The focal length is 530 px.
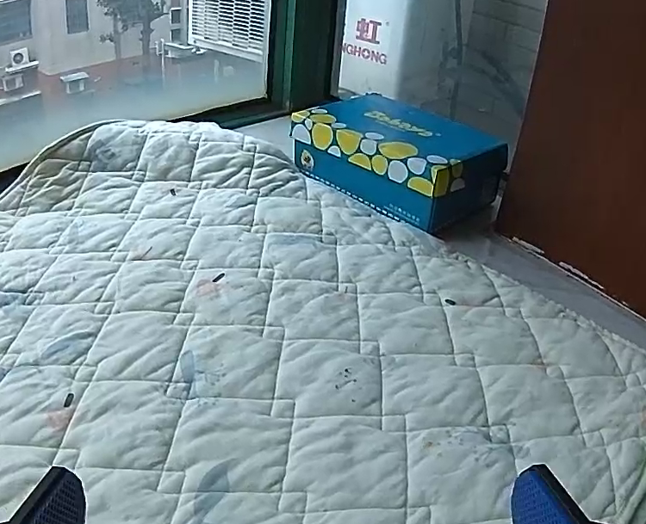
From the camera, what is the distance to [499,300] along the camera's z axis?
48.9 centimetres

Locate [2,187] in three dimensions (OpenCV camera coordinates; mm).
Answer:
(-427, -112, 615)

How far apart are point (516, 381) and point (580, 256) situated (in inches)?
8.35

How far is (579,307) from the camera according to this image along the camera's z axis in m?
0.501

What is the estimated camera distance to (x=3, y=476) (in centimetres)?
28.7

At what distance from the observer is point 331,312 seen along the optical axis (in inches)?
17.95

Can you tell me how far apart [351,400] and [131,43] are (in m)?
0.606

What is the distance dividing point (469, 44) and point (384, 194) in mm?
746

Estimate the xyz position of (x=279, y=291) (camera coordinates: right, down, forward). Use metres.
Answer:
(-0.039, 0.026, 0.476)

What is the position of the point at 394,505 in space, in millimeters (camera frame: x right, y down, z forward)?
(46, 151, 305)

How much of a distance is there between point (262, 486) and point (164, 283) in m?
0.232

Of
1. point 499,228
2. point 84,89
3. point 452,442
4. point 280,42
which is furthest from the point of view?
point 280,42

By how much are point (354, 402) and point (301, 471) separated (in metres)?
0.071

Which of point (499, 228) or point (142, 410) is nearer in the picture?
point (142, 410)

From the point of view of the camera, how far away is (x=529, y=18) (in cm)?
111.4

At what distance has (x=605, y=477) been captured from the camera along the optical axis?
32.1 centimetres

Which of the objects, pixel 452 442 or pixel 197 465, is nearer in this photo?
pixel 197 465

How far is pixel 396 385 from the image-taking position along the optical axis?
391 millimetres

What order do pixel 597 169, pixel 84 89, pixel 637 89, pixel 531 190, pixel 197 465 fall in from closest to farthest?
pixel 197 465 → pixel 637 89 → pixel 597 169 → pixel 531 190 → pixel 84 89

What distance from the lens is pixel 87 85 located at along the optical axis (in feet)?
2.213

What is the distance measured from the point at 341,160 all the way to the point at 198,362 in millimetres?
327

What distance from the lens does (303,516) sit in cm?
29.5

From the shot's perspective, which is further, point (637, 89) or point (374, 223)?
point (374, 223)
